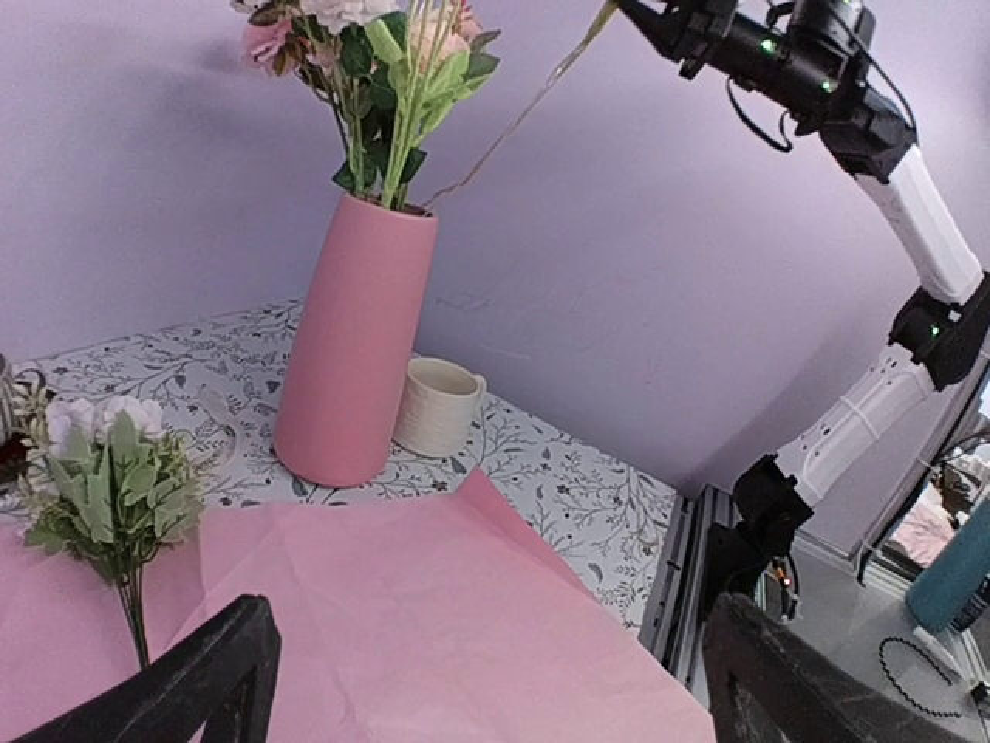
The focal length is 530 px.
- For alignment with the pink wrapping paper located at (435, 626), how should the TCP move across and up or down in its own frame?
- left: 1.8 in and down: 10.6 in
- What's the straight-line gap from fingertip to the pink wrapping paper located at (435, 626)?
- approximately 13.2 in
